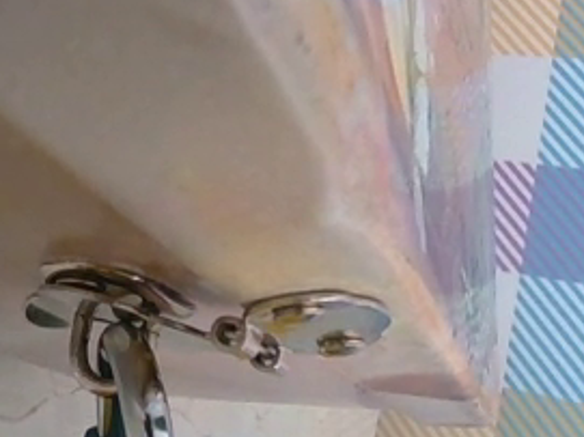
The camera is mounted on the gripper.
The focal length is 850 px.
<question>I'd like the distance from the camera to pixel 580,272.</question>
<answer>Maybe 26.9 in.</answer>
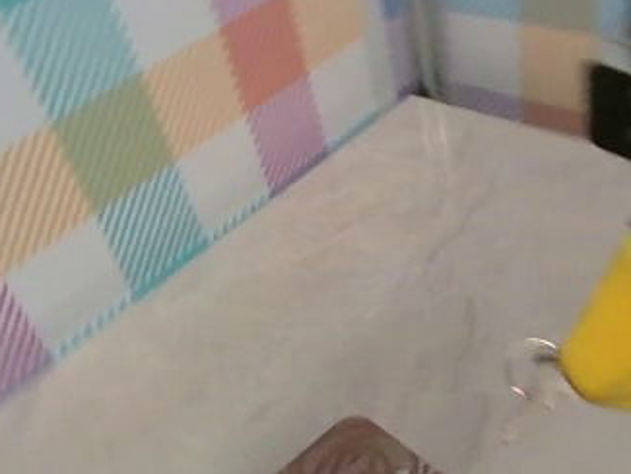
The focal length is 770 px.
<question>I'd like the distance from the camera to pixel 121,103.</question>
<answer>Maybe 25.1 in.</answer>
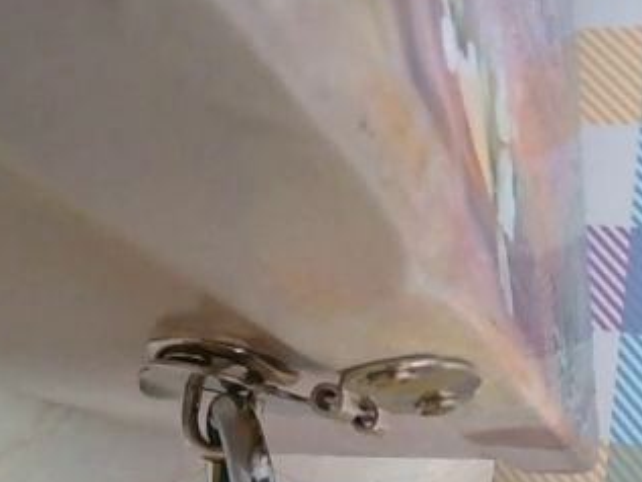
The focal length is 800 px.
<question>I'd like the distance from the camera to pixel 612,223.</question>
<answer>Maybe 27.0 in.</answer>
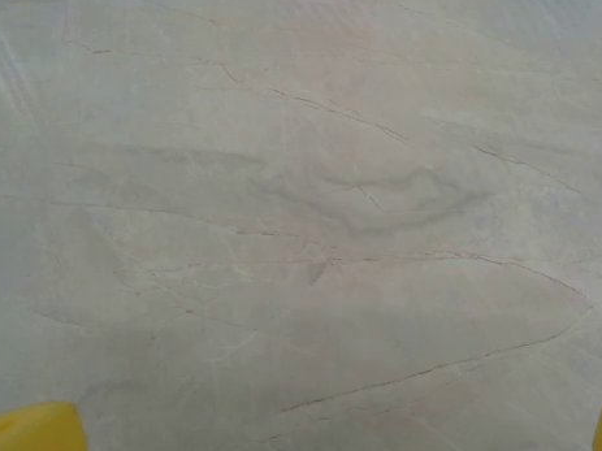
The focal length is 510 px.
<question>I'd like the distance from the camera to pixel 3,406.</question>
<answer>Maybe 6.2 in.</answer>
